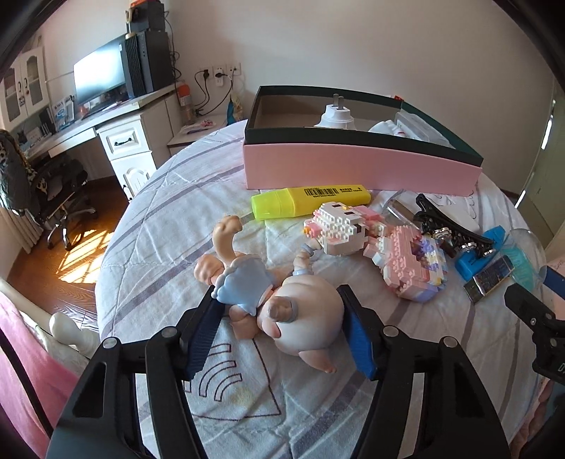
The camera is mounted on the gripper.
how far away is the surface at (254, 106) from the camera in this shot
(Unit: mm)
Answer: 215 millimetres
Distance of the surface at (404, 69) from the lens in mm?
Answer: 922 millimetres
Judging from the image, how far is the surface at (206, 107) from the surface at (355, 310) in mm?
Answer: 1435 millimetres
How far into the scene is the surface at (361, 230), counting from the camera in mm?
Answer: 122 millimetres
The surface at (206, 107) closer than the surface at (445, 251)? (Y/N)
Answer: N
